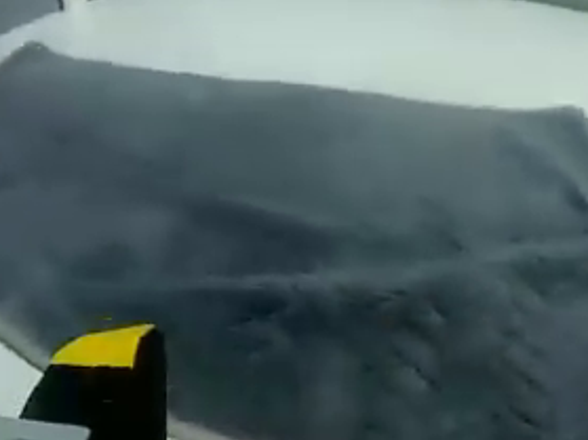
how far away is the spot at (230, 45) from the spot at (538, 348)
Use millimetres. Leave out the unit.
511
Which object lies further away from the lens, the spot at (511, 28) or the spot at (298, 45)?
spot at (511, 28)
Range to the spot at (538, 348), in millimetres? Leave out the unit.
171
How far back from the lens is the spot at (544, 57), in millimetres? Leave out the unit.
503
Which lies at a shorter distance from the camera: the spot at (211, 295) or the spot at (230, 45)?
spot at (211, 295)
